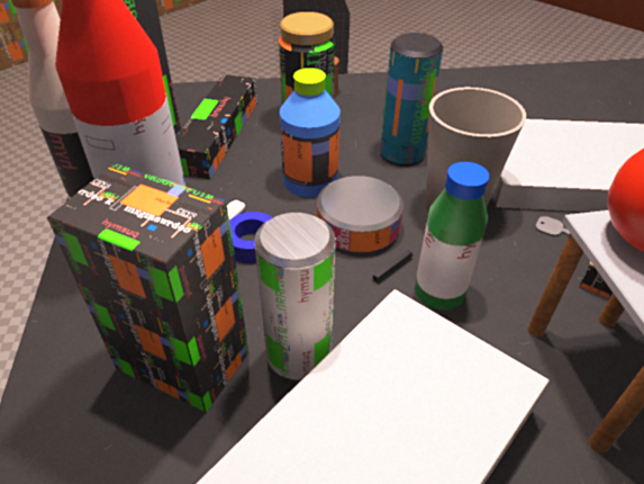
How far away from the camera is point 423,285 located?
1.586ft

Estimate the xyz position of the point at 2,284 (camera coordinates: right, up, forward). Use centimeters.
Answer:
(-101.9, -13.5, 173.4)

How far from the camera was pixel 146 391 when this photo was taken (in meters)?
0.424

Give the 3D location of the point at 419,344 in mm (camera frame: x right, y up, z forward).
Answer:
(73, -77, 408)

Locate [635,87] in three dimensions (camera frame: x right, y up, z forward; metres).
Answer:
(0.433, 0.212, 0.787)

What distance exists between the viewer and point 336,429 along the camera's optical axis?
0.357 metres

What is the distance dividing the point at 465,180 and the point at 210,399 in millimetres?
250

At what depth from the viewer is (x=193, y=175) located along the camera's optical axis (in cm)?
62.6

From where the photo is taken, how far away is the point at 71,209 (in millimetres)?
334

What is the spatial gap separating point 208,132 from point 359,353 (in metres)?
0.345

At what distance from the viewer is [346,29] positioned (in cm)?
195.9

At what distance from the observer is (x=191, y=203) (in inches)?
13.37

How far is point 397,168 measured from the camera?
25.36 inches

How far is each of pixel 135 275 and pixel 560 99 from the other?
0.647 meters

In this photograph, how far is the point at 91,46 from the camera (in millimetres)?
392
